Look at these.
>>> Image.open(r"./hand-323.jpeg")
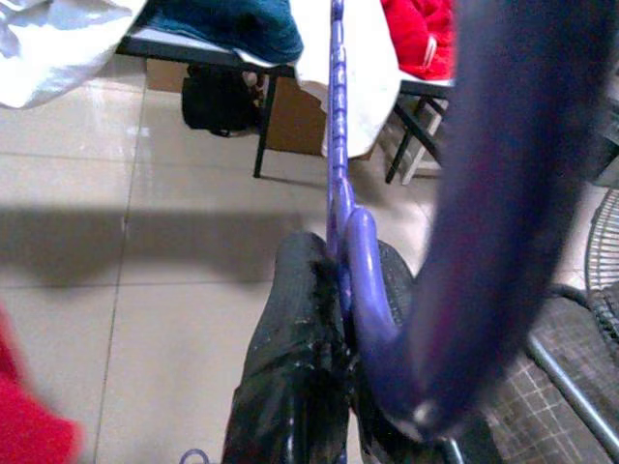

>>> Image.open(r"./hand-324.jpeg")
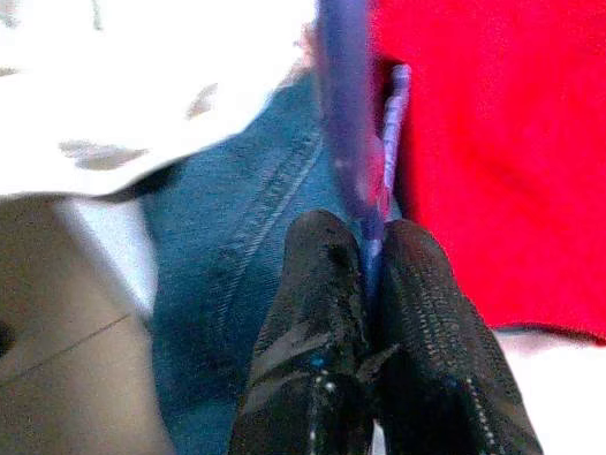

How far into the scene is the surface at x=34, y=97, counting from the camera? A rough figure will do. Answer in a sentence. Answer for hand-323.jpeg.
The camera's distance to the surface at x=34, y=97 comes out to 39 cm.
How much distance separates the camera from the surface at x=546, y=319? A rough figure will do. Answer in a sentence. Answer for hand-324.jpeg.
The surface at x=546, y=319 appears at a camera distance of 18 cm.
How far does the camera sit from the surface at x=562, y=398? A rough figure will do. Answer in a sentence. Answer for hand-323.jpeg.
Relative to the camera, the surface at x=562, y=398 sits at a depth of 56 cm.
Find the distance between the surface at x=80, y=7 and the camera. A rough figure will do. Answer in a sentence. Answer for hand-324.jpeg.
The depth of the surface at x=80, y=7 is 20 cm.
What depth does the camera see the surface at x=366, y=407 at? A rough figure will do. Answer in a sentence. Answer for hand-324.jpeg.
The surface at x=366, y=407 appears at a camera distance of 6 cm.
